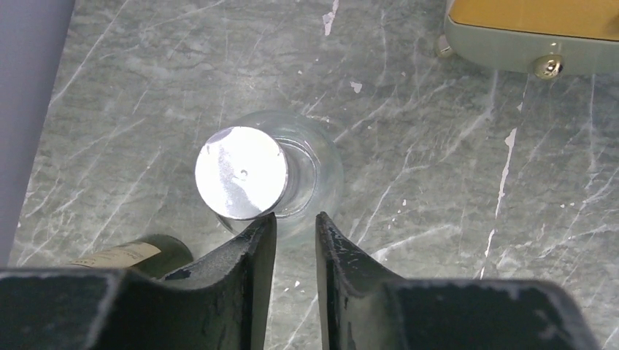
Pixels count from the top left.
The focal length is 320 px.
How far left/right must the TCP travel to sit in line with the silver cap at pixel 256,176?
I need to move sideways to line up with the silver cap at pixel 256,176, and the move is 0.012 m to the left.

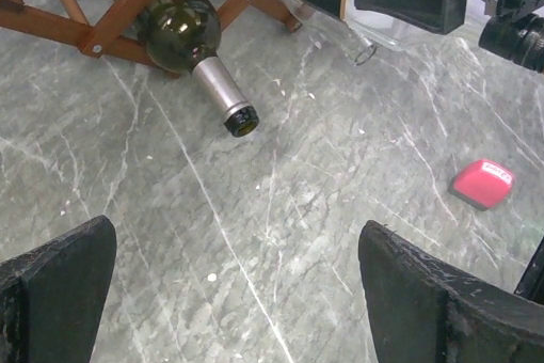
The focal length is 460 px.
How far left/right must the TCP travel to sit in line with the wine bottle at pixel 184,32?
I need to move sideways to line up with the wine bottle at pixel 184,32, and the move is 0.057 m to the left.

